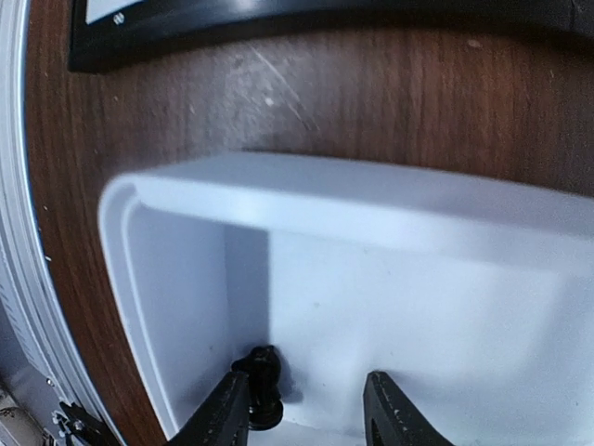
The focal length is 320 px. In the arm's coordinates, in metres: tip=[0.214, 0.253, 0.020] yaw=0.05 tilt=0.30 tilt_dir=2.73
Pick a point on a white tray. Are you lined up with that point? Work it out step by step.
White tray: at (448, 282)
Where the gripper would land: (311, 374)
Error right in the picture ≈ 0.038 m
Error up in the picture ≈ 0.040 m
Picture right, in the arm's axes = (cos(yaw), sin(yaw)) = (cos(0.05), sin(0.05)) = (0.999, 0.050)
Picture up, in the arm's axes = (-sin(yaw), cos(yaw)) = (-0.050, 0.999)
Move = error right · picture right + error up · picture up = 0.038 · (0.999, 0.050) + 0.040 · (-0.050, 0.999) = (0.036, 0.042) m
New position = tip + move = (0.214, 0.253) + (0.036, 0.042) = (0.250, 0.295) m
Length of the move = √(0.036² + 0.042²) = 0.055 m
Lined up (within 0.02 m)? 0.055 ≥ 0.02, so no
